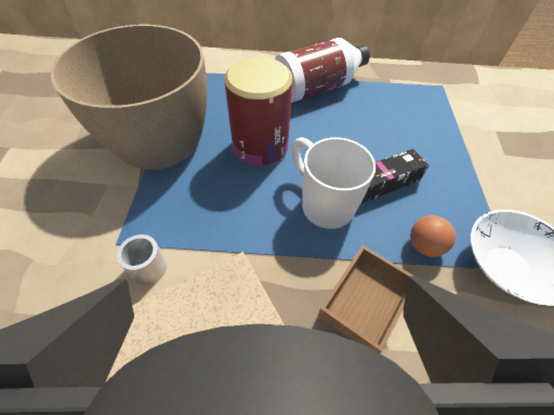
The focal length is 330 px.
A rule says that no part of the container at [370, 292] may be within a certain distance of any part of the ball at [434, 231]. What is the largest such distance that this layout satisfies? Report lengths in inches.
1.3 inches
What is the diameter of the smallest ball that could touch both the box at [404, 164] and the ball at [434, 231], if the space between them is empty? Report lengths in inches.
2.2 inches
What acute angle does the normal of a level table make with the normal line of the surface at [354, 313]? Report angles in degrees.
0°
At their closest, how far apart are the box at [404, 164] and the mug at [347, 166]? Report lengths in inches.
0.2 inches
